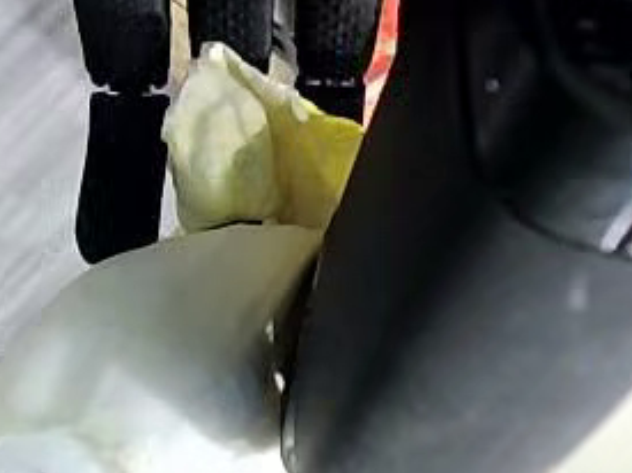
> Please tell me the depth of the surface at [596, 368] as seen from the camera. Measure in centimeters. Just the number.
6.1
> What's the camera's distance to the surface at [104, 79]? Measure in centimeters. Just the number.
13.7
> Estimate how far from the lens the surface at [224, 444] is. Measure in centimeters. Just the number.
8.4
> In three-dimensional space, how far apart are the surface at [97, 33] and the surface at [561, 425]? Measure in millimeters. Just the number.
107
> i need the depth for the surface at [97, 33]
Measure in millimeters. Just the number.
130
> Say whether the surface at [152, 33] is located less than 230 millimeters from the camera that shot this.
Yes
